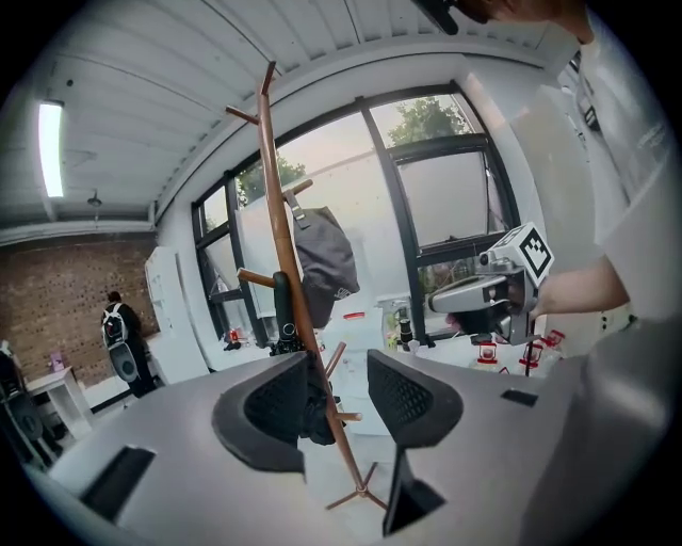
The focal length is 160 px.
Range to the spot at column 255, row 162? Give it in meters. Its depth is about 1.482m.
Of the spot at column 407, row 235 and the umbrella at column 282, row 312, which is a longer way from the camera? Looks like the spot at column 407, row 235.
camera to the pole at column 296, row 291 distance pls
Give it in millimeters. I'd say 284mm.
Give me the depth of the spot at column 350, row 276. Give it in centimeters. Depth: 30.0cm.
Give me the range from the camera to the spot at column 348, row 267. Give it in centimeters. Its depth is about 30.0cm.
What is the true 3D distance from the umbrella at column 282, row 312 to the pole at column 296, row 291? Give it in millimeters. ~48mm
